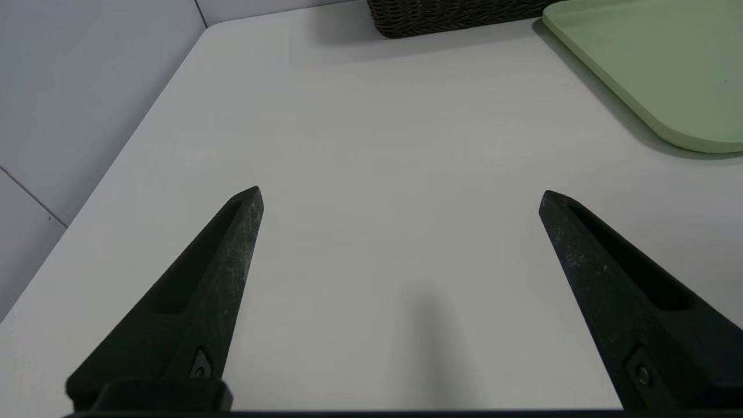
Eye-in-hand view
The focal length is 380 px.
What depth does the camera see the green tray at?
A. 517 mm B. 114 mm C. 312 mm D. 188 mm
C
